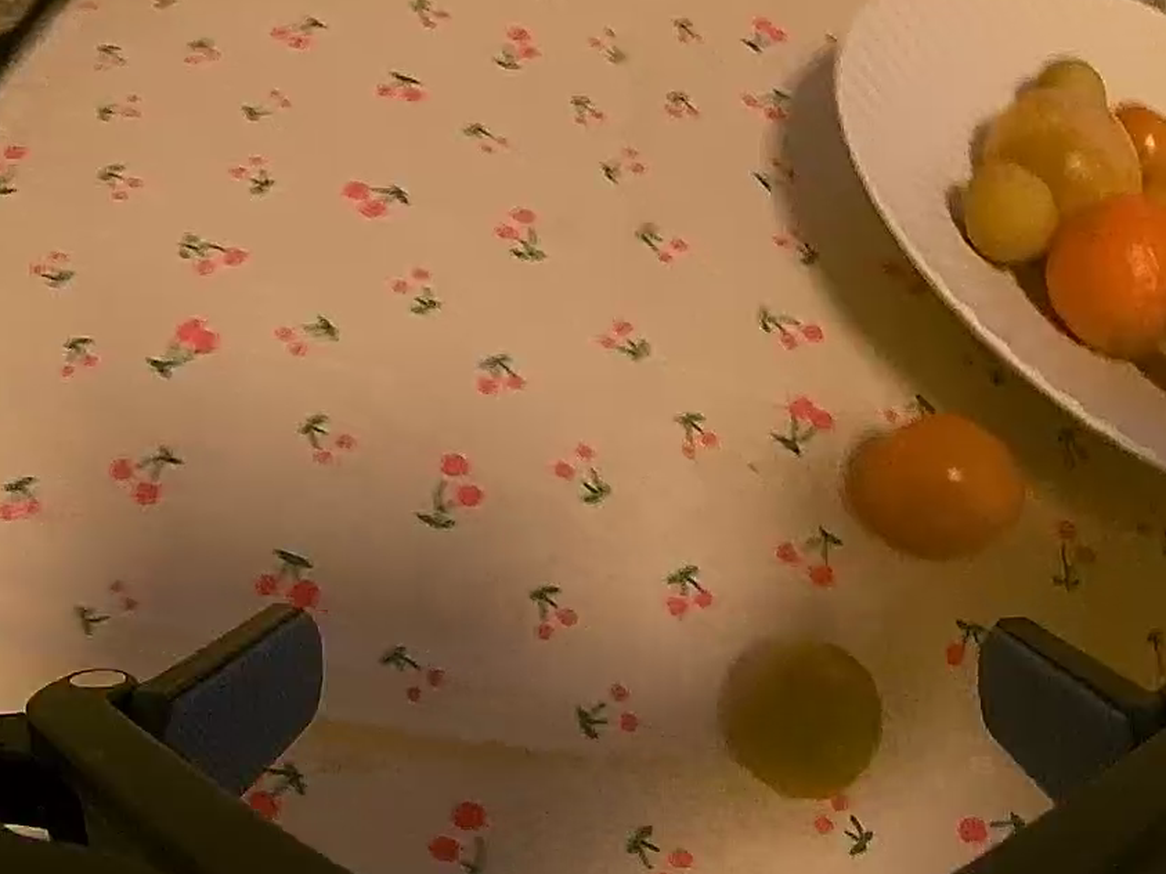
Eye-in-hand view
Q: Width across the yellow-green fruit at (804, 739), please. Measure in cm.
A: Best guess: 3.2 centimetres.
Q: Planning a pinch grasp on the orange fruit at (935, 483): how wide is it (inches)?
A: It's about 1.5 inches across.
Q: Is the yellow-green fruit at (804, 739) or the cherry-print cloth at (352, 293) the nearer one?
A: The yellow-green fruit is closer to the camera.
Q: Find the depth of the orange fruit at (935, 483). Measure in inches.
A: The orange fruit at (935, 483) sits about 8.5 inches away.
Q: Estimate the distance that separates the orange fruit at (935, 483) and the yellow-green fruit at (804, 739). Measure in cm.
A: My estimate is 6.5 centimetres.
